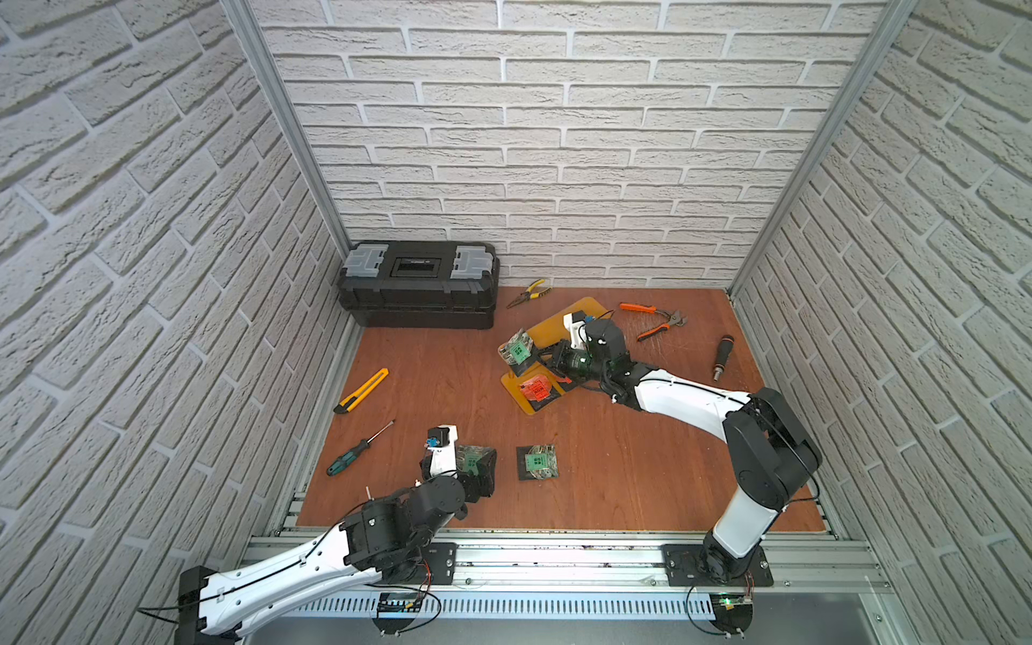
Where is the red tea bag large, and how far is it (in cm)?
(537, 389), 98.8 cm
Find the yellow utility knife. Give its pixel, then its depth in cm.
(346, 405), 95.7 cm
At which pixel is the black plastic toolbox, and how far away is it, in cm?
(403, 286), 99.7 cm
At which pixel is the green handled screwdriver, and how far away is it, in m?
(343, 460), 0.862 m
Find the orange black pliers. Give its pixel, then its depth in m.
(676, 318), 1.145 m
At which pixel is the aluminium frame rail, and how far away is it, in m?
(597, 568), 0.769 m
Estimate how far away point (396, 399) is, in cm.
98.7
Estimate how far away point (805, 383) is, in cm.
95.6
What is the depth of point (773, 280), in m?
1.088
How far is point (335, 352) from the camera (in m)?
1.115
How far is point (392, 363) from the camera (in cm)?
105.6
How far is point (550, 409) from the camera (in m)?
0.970
